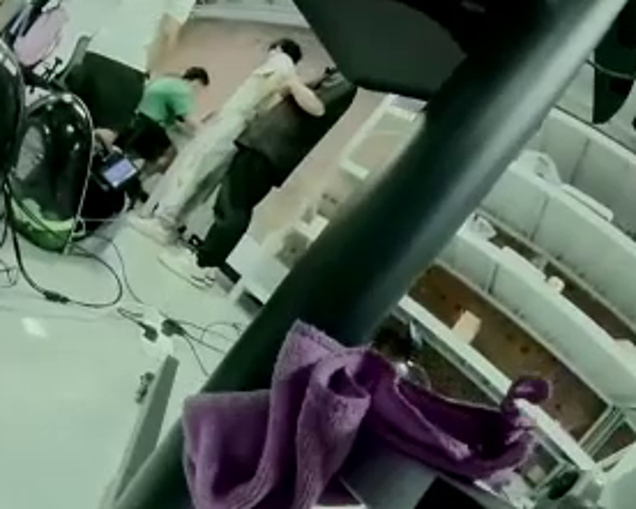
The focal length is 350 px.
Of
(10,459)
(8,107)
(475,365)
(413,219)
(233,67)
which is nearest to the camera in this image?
(413,219)

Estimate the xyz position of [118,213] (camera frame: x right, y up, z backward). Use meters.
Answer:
(-0.600, 0.157, -1.003)

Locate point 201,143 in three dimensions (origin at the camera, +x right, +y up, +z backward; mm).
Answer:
(-676, 694, -2111)

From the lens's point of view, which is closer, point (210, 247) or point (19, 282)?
point (19, 282)

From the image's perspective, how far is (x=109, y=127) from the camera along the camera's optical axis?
2007 mm

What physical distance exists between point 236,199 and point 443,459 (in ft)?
5.792

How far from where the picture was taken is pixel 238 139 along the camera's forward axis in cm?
186.4

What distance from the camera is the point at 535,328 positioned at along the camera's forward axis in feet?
5.987

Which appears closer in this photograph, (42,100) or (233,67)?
(42,100)

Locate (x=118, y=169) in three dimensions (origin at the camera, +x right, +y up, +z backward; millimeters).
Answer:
(-579, 287, -983)

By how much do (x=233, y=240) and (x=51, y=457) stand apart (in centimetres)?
156.9

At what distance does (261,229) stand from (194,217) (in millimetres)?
767

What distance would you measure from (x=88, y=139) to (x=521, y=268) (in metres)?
1.635

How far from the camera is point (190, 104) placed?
2510mm

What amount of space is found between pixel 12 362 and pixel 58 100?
73.1cm

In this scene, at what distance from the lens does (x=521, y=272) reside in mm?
1469

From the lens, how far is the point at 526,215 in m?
1.905

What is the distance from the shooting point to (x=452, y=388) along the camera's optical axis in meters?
1.881

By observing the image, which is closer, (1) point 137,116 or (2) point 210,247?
(2) point 210,247

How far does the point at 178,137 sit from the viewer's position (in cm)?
260.9

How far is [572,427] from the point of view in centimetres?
164.0

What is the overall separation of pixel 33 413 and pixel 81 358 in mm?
194

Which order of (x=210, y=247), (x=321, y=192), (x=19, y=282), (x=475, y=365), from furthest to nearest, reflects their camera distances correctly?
(x=321, y=192) > (x=210, y=247) > (x=475, y=365) > (x=19, y=282)
